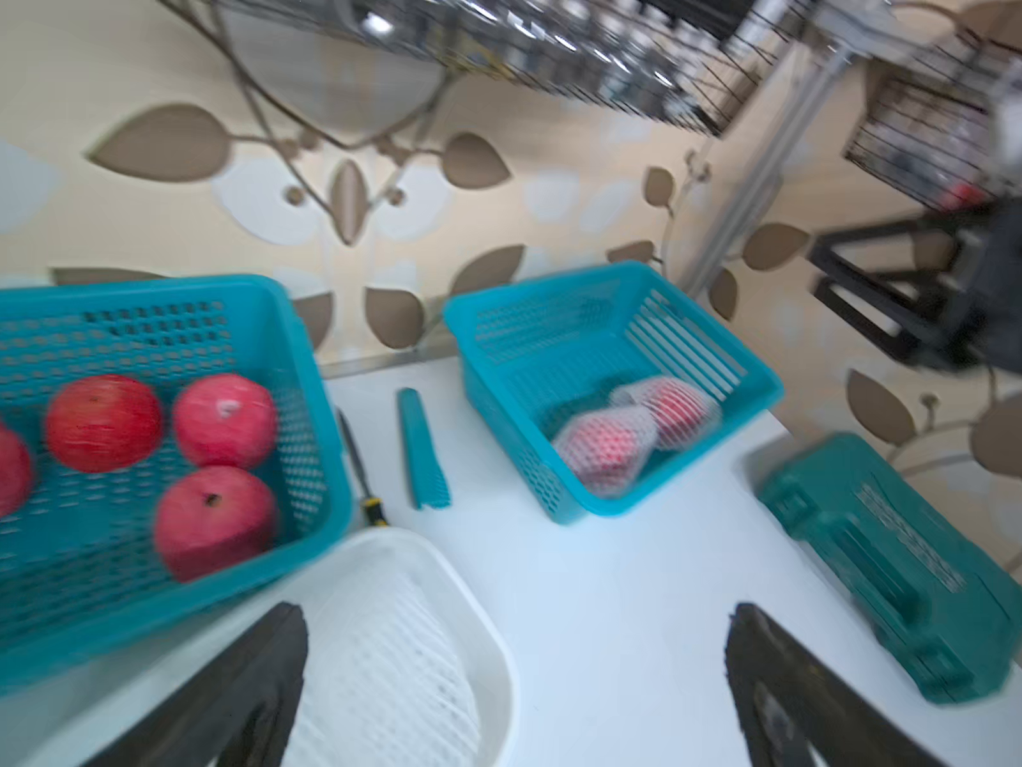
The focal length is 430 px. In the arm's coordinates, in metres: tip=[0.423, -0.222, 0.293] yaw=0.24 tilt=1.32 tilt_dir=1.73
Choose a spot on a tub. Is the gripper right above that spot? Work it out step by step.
Tub: pixel (503, 664)
Going straight down, the gripper lands: below the picture
Offset right in the picture ≈ 0.052 m
Offset up in the picture ≈ 0.056 m
Picture right, in the arm's axes = (cos(yaw), sin(yaw)) = (cos(0.24), sin(0.24)) = (0.971, 0.238)
Picture up, in the arm's axes = (-sin(yaw), cos(yaw)) = (-0.238, 0.971)
Move = offset right × picture right + offset up × picture up = 0.052 × (0.971, 0.238) + 0.056 × (-0.238, 0.971) = (0.037, 0.067) m
New position = tip + move = (0.423, -0.222) + (0.037, 0.067) = (0.460, -0.155) m
Distance to move = √(0.037² + 0.067²) = 0.077 m
Lined up (within 0.02 m)? 0.077 ≥ 0.02, so no
